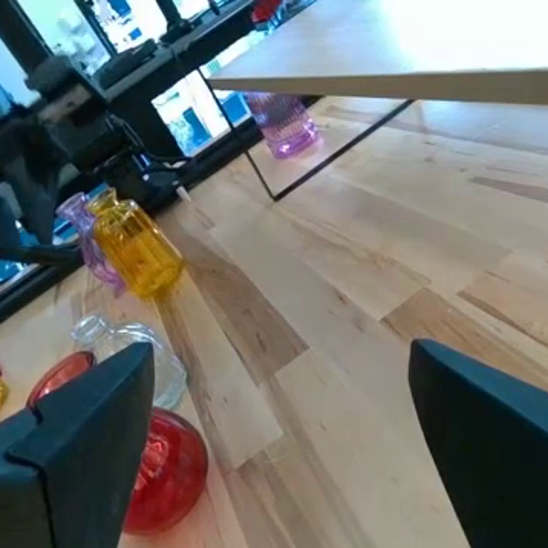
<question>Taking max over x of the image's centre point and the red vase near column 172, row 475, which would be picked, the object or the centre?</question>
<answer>The centre.</answer>
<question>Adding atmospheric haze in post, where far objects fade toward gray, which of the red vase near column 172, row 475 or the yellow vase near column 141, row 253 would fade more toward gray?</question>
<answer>The yellow vase.</answer>
